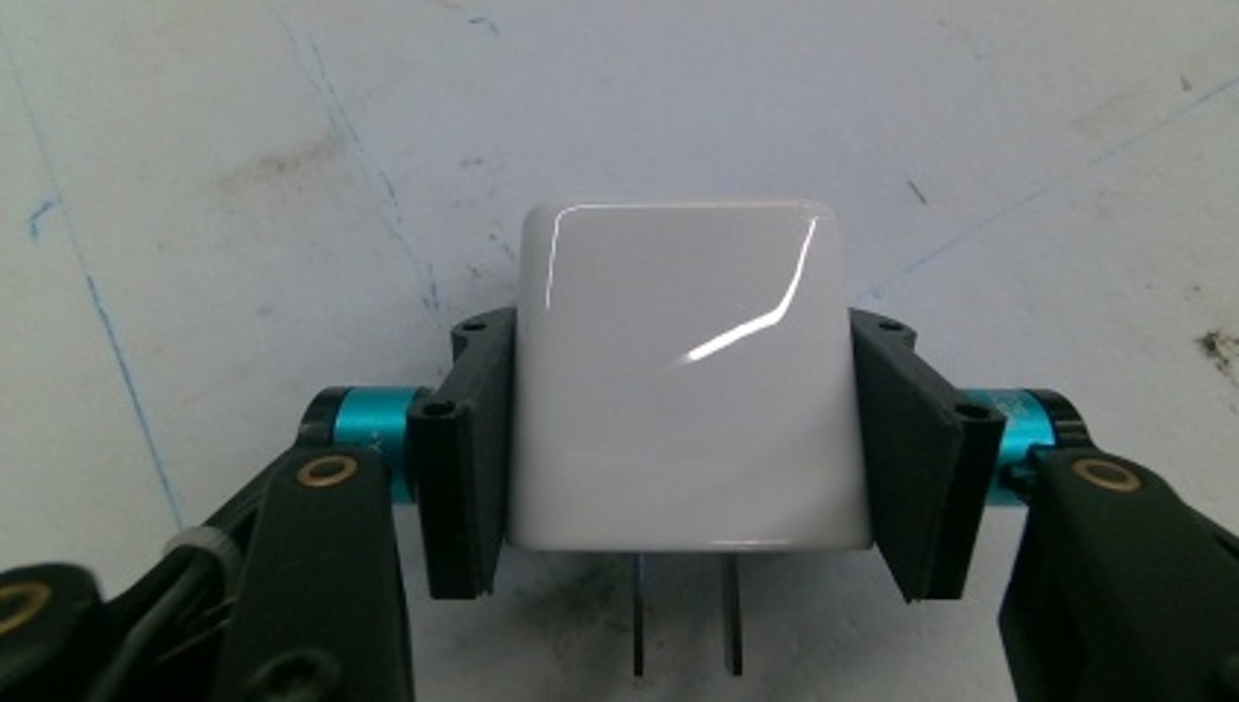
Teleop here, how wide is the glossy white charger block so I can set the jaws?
4.0 centimetres wide.
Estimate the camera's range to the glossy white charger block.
7.4 centimetres from the camera.
